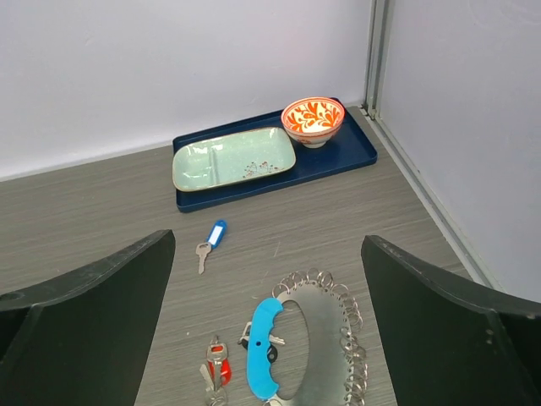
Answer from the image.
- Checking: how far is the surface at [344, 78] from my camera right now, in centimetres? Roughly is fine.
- Approx. 69 cm
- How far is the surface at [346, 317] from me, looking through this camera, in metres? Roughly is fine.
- Approx. 0.41 m
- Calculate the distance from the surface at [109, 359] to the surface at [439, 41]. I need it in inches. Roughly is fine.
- Approx. 21 in
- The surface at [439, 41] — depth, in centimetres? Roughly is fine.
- Approx. 46 cm
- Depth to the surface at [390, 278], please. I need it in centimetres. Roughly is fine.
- Approx. 12 cm
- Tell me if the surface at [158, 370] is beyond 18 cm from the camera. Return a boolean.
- True
